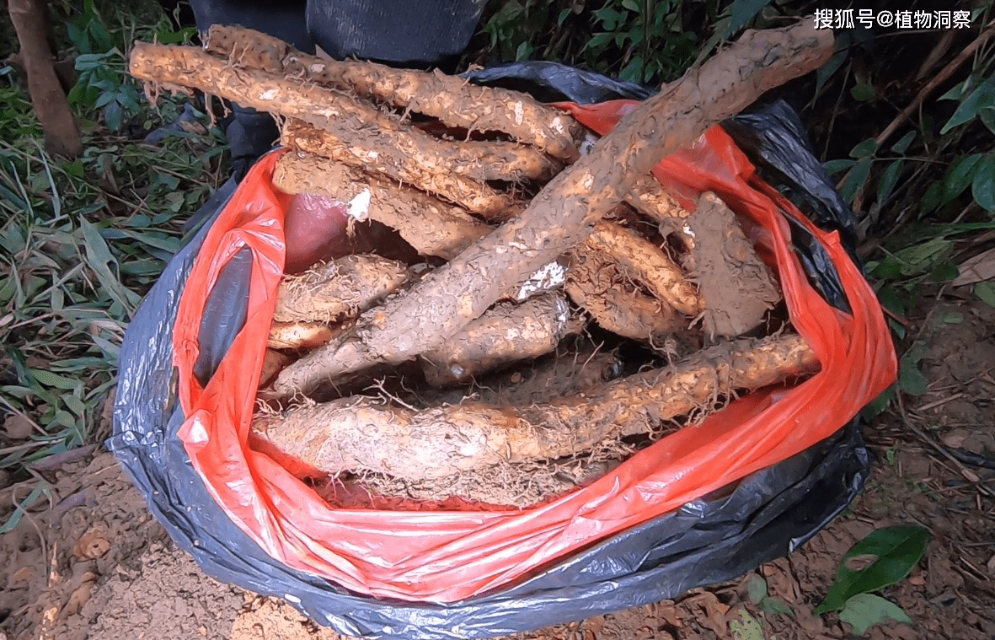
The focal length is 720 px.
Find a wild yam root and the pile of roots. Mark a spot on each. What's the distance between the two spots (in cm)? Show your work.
Wild yam root: at (523, 427), depth ~ 42.6 cm
Pile of roots: at (499, 270), depth ~ 41.9 cm
Difference across the image ~ 9.3 cm
Depth difference = 42.6 - 41.9 = 0.7 cm
Distance = sqrt(difference across the image**2 + depth difference**2) = sqrt(9.3**2 + 0.7**2) = 9.3 cm
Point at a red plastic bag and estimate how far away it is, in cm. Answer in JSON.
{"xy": [572, 514], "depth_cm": 41.1}
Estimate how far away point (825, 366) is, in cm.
41.6
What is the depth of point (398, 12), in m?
0.478
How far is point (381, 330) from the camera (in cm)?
44.7
